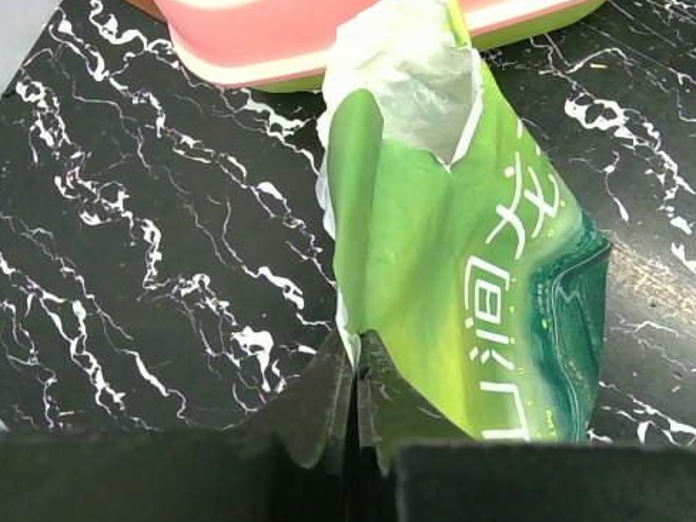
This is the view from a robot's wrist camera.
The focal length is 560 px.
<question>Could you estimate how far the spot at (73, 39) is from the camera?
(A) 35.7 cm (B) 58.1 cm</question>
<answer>(B) 58.1 cm</answer>
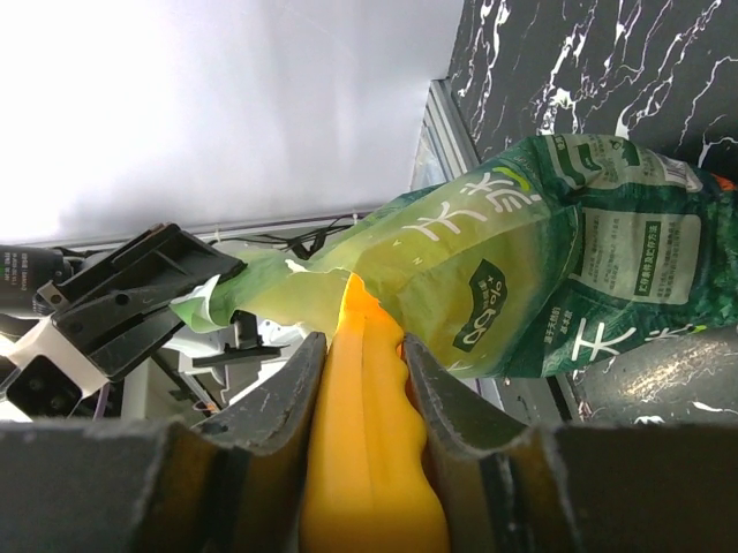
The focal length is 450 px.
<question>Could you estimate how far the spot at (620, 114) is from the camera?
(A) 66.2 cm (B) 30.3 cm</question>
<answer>(B) 30.3 cm</answer>
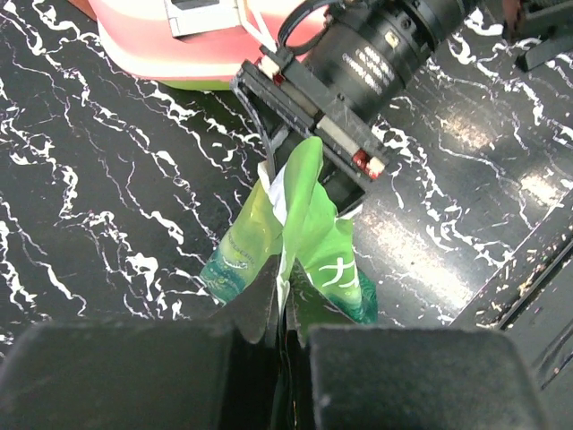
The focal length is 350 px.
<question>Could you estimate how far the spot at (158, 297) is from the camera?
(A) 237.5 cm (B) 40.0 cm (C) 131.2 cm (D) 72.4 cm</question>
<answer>(B) 40.0 cm</answer>
